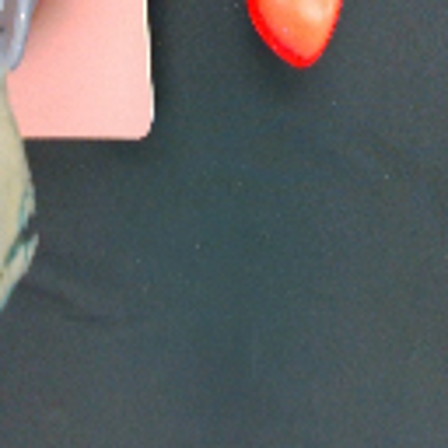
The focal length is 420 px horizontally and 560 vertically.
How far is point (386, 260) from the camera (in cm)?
34.0
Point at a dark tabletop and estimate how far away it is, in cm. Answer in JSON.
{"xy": [264, 281], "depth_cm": 34.5}
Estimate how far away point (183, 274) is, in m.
0.342
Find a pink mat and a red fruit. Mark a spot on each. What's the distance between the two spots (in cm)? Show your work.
Pink mat: at (78, 71), depth ≈ 26.5 cm
Red fruit: at (295, 26), depth ≈ 24.5 cm
Gap in the image plane ≈ 13.1 cm
Depth gap = 26.5 - 24.5 = 2.0 cm
Distance = √(gap in the image plane² + depth gap²) = √(13.1² + 2.0²) = 13.3 cm
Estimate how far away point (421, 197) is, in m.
0.324
